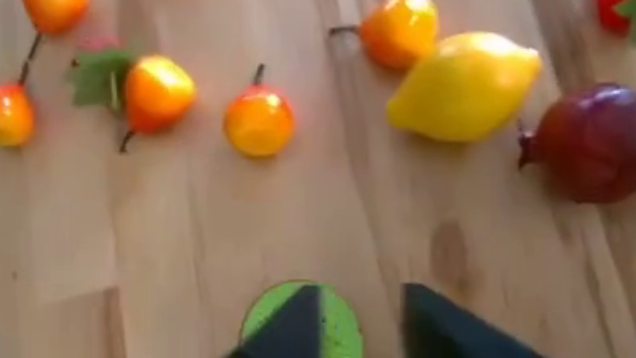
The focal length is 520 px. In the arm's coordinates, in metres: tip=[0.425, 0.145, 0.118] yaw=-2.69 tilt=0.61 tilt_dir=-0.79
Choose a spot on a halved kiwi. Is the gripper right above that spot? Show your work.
Halved kiwi: at (340, 349)
Going straight down, the gripper lands at: (406, 314)
Gap right in the image ≈ -0.023 m
Gap up in the image ≈ -0.013 m
Image right, in the arm's axes = (cos(yaw), sin(yaw)) = (cos(-2.69), sin(-2.69)) = (-0.900, -0.436)
Image up, in the arm's axes = (-sin(yaw), cos(yaw)) = (0.436, -0.900)
Move = gap right × image right + gap up × image up = -0.023 × (-0.900, -0.436) + (-0.013) × (0.436, -0.900) = (0.015, 0.022) m
New position = tip + move = (0.425, 0.145) + (0.015, 0.022) = (0.440, 0.167) m
Length of the move = √(0.015² + 0.022²) = 0.027 m
Lined up (within 0.02 m)? 0.027 ≥ 0.02, so no
